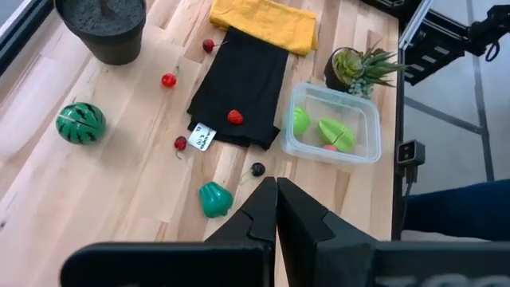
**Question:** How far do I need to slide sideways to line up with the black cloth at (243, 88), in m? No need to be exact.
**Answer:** Left 0.04 metres

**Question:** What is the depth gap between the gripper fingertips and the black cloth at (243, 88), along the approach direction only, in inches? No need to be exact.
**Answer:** Around 16 inches

